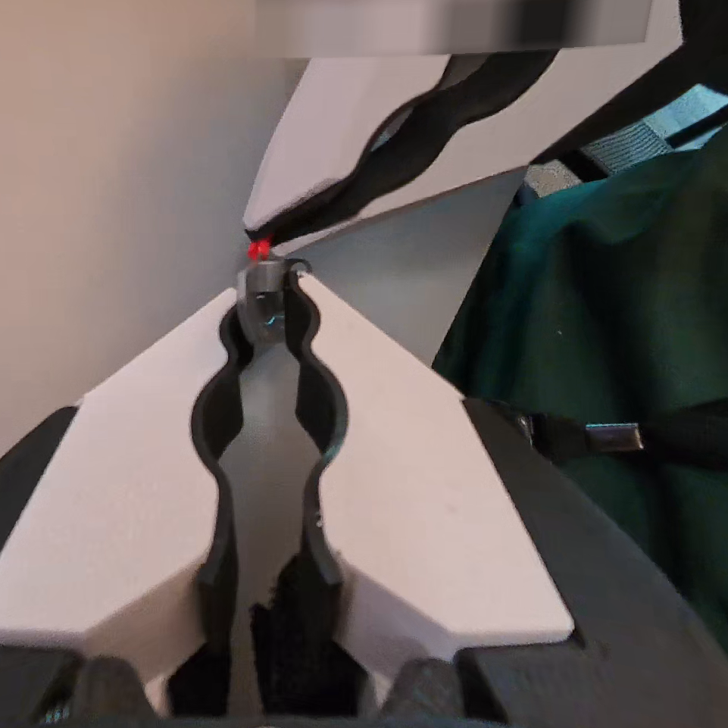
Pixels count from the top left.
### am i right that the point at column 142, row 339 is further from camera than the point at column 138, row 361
Yes

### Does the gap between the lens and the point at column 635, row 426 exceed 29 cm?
No

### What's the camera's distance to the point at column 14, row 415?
About 13.2 cm.

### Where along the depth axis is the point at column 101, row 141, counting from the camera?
The depth is 16.3 cm.

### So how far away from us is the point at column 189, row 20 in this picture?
Somewhere near 19.4 cm.

